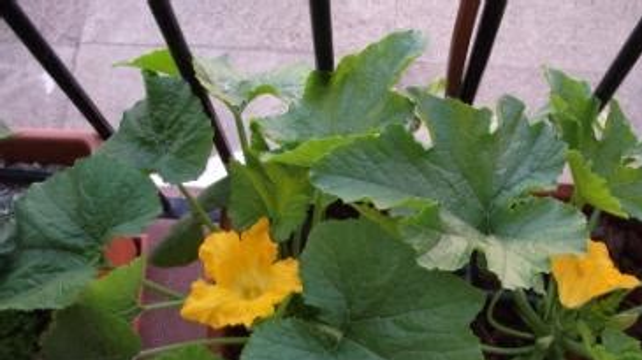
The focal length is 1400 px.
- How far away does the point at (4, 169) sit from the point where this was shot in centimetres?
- I'd say 138.8 centimetres.
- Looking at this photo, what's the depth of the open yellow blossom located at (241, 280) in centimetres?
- 115.2 centimetres.
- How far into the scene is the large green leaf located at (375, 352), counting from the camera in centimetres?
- I'd estimate 109.7 centimetres.
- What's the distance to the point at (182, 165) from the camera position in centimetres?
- I'd say 120.5 centimetres.
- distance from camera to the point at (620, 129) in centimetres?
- It's roughly 120.7 centimetres from the lens.
